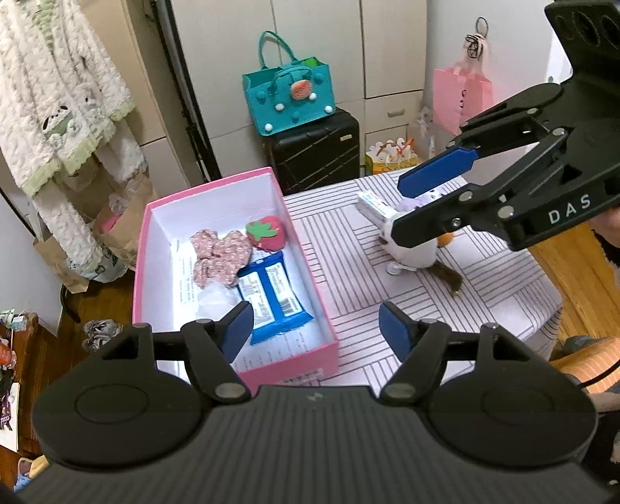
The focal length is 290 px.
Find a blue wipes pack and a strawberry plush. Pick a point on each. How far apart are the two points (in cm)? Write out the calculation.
Blue wipes pack: at (271, 295), depth ~ 37.8 cm
Strawberry plush: at (267, 233), depth ~ 43.4 cm
Difference across the image ~ 8.5 cm
Depth difference = 43.4 - 37.8 = 5.6 cm
Total distance = sqrt(difference across the image**2 + depth difference**2) = sqrt(8.5**2 + 5.6**2) = 10.2 cm
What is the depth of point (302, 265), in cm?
33.7
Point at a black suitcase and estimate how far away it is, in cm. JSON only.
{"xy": [314, 155], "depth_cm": 102.7}
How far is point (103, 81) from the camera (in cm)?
68.2
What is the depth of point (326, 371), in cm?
29.3
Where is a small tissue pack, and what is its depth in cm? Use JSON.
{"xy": [374, 207], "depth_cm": 45.1}
